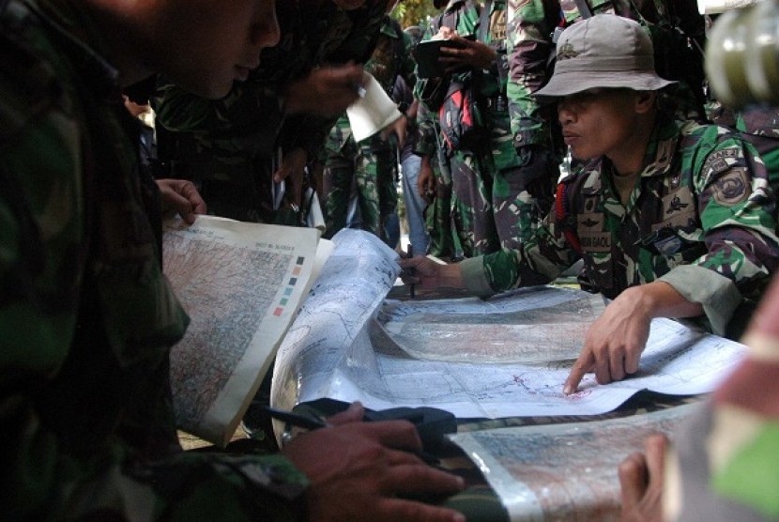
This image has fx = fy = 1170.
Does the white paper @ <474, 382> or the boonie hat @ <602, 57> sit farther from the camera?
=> The boonie hat
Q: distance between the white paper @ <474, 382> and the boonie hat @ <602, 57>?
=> 95.9 cm
